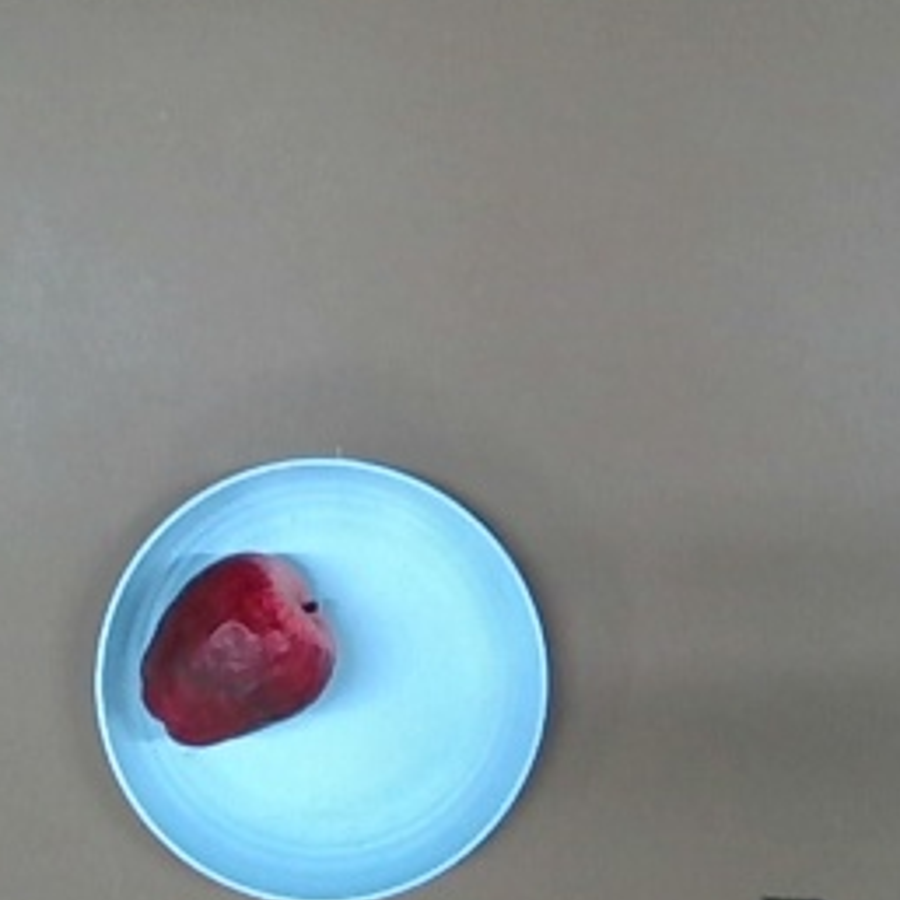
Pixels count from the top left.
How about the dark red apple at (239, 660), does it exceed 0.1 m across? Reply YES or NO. NO
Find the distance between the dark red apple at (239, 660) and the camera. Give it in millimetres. about 546 mm
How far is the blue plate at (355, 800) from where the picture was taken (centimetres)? about 61.2 cm
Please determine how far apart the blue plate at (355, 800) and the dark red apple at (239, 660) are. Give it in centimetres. about 10.6 cm
